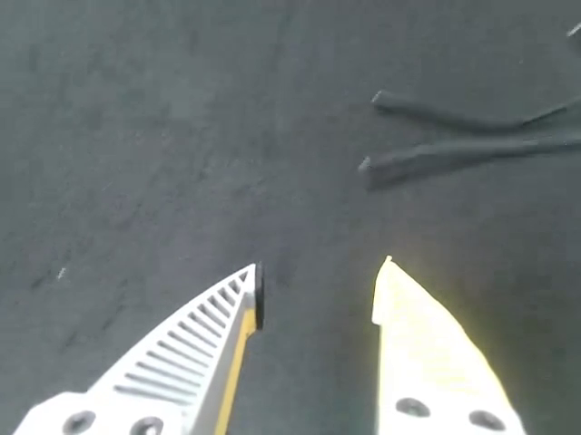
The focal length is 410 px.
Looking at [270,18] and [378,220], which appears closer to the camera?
[378,220]

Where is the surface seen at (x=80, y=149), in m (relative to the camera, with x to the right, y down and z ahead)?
(-0.110, -0.034, 0.227)

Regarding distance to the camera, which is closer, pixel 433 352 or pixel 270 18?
pixel 433 352

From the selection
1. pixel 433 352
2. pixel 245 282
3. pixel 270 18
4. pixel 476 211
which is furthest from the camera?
pixel 270 18

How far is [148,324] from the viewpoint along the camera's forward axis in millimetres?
193

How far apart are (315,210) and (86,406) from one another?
0.499 feet

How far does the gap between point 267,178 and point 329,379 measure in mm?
102

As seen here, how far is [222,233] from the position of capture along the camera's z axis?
20.8cm

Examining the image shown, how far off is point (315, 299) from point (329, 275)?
1.4 cm

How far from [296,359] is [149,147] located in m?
0.135

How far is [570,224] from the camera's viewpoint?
8.16 inches

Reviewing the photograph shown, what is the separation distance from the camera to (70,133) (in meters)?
0.231

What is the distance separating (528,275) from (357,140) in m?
0.108

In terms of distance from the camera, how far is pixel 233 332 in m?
0.102

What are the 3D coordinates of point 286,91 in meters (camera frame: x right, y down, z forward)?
(0.003, -0.070, 0.238)

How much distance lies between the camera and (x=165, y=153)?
22.5cm

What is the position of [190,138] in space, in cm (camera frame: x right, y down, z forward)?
(-5.0, -4.1, 22.8)

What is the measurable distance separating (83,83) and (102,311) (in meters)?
0.135

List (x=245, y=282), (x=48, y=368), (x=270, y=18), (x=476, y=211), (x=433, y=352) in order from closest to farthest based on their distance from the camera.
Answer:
(x=433, y=352) → (x=245, y=282) → (x=48, y=368) → (x=476, y=211) → (x=270, y=18)

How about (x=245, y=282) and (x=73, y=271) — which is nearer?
(x=245, y=282)

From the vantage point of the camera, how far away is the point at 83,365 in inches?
7.37

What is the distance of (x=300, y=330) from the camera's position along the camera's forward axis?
0.191 metres

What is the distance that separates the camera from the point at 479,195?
21.3cm
